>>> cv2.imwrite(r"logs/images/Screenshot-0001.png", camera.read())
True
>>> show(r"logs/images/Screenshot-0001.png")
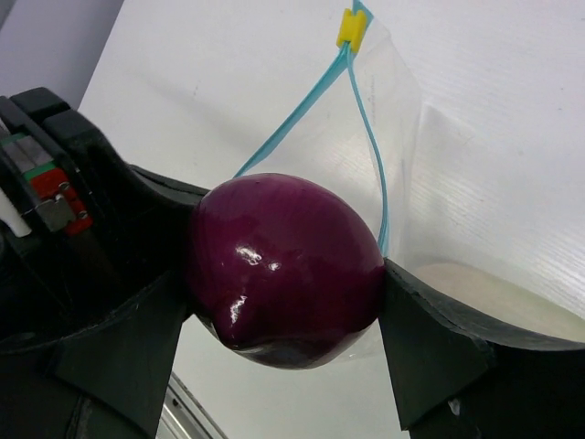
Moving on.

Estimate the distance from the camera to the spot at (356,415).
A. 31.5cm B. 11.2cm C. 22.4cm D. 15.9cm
A
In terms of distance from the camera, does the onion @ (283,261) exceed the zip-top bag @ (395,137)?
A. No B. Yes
A
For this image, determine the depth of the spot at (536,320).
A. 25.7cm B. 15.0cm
A
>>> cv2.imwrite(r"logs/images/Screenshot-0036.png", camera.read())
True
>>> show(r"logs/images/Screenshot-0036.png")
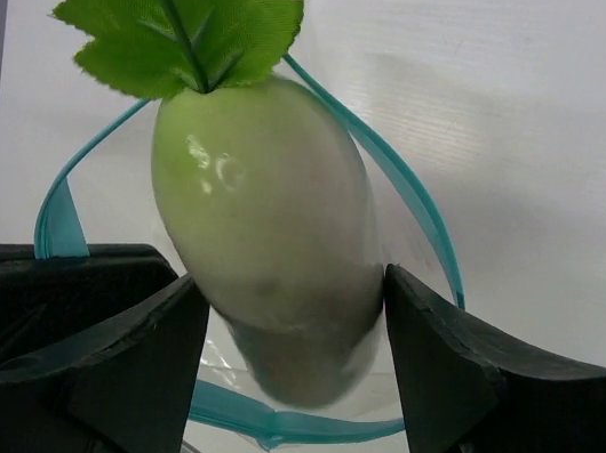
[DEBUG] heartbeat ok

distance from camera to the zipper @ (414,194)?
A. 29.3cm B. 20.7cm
A
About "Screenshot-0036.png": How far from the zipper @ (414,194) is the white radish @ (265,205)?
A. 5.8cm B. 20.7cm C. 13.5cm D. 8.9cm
B
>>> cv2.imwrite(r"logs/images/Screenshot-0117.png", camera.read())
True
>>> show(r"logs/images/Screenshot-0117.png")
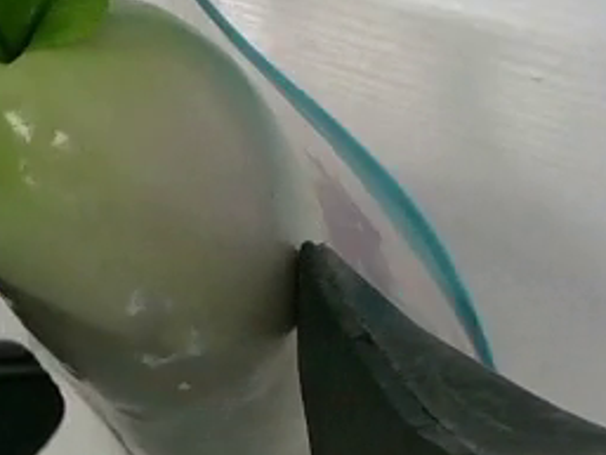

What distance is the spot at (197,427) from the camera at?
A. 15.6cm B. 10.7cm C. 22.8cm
A
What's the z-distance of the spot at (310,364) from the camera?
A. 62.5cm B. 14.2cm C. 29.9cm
B
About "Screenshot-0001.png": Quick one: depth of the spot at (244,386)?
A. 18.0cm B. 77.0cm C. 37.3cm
C
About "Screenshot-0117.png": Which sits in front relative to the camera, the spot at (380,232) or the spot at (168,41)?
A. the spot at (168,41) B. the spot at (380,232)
A
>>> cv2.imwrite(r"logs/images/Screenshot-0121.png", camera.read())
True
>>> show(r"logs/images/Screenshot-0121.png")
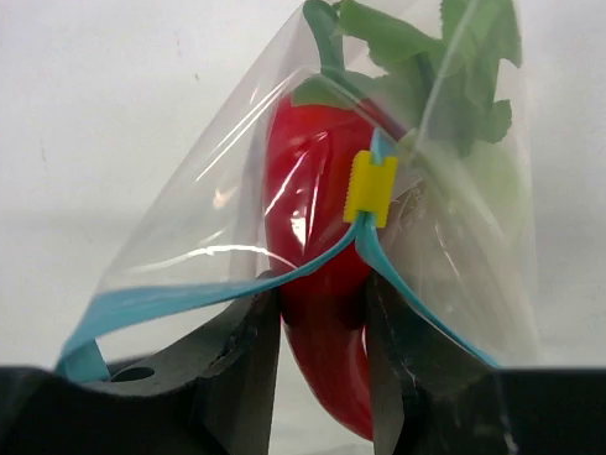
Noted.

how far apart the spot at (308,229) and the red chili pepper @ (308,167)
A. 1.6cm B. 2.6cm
A
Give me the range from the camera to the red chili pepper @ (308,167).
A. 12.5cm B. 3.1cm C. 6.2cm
A
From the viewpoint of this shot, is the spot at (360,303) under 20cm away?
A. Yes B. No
A
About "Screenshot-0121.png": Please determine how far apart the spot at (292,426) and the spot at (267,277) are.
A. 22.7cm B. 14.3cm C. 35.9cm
A
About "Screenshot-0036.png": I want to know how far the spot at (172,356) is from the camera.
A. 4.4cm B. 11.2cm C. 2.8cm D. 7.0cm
B
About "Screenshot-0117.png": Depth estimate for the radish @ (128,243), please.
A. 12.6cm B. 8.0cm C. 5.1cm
A
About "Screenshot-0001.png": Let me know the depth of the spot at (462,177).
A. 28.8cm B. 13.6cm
A
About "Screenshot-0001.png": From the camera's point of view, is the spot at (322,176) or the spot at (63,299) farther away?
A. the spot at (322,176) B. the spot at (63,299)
A
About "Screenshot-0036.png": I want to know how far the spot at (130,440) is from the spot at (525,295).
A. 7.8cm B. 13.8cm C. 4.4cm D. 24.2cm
D
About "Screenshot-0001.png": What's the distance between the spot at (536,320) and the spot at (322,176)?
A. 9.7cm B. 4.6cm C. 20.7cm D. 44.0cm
C
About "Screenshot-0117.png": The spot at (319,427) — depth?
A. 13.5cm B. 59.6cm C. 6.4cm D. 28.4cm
A
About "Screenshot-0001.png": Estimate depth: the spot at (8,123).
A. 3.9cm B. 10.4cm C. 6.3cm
B
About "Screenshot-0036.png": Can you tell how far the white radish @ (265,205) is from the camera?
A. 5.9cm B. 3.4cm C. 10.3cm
C
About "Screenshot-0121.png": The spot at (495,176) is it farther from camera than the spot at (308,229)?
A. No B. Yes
B
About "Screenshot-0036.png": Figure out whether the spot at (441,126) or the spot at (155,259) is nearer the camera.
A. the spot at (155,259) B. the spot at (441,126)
A
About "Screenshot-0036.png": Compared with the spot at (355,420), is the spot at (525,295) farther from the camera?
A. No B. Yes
A
